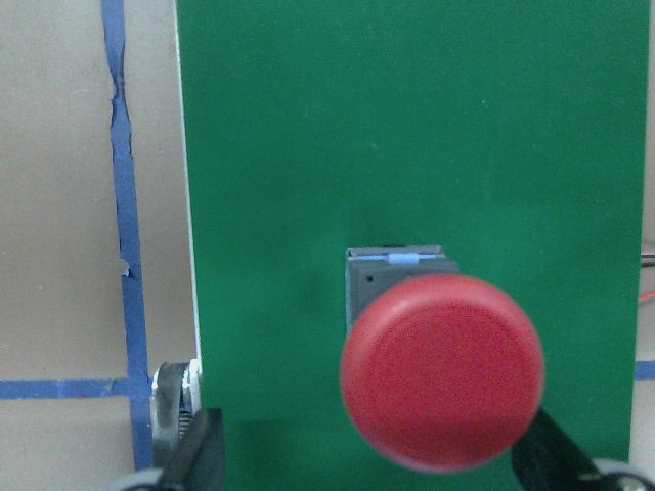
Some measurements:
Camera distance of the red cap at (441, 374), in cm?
The depth is 10.0 cm.
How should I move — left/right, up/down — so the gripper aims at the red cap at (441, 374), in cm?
Adjust 1.2 cm to the right and 3.7 cm up.
